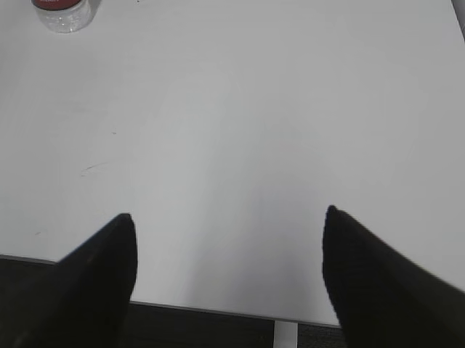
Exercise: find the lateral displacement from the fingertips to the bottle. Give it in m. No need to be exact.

left: 0.19 metres

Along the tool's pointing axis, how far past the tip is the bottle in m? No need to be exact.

0.37 metres

